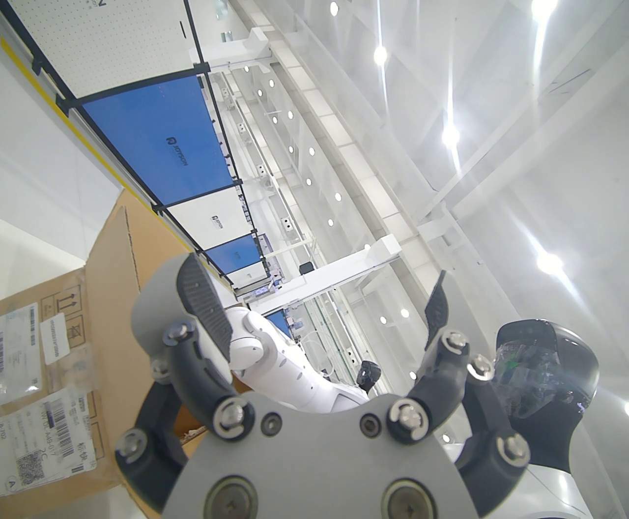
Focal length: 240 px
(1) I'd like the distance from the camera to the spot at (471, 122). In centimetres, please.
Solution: Depth: 419 cm.
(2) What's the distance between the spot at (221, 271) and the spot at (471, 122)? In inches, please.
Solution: Straight line: 223 in.
